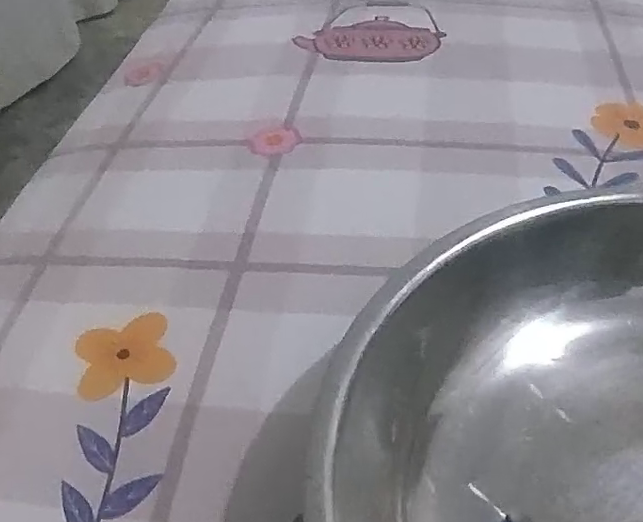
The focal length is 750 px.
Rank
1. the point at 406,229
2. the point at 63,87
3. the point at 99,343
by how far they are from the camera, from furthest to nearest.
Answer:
the point at 63,87 → the point at 406,229 → the point at 99,343

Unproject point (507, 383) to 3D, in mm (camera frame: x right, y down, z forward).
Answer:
(47, 31, 183)

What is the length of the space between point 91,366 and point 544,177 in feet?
0.56

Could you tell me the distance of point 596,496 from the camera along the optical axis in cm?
16.1

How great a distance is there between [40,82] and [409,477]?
146.8 centimetres

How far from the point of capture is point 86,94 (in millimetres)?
1374

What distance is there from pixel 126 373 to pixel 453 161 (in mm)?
145

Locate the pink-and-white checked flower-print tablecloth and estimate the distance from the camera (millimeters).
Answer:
(366, 126), 302 millimeters

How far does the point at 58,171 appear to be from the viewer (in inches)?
11.86

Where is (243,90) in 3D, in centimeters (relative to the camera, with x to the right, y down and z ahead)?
(-3.6, -7.8, 33.5)

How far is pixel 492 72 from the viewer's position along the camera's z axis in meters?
0.33

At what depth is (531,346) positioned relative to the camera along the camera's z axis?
0.621ft

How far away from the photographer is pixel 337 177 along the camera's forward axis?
0.906 feet

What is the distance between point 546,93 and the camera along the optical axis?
0.31 m

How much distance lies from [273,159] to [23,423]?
0.460 ft

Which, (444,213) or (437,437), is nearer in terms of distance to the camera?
(437,437)

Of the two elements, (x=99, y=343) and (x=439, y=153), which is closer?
(x=99, y=343)

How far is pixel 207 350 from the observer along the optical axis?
0.708 feet
